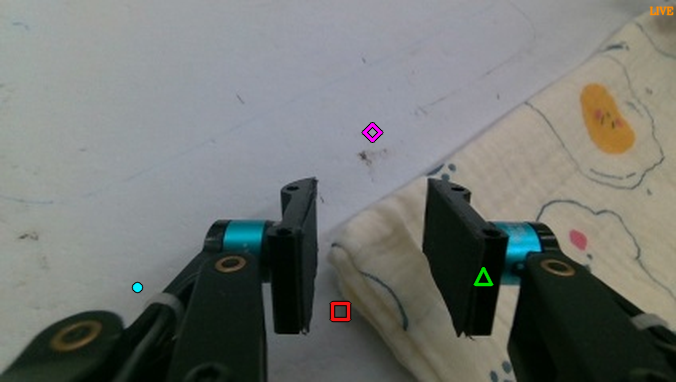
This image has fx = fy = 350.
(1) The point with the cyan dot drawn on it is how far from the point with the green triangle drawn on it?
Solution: roughly 0.097 m
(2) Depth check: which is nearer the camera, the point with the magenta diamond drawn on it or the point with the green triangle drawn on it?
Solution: the point with the green triangle drawn on it
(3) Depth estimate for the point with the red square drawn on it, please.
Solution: roughly 0.098 m
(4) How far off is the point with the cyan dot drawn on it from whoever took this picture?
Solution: roughly 0.103 m
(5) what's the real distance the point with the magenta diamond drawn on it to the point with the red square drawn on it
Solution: roughly 0.080 m
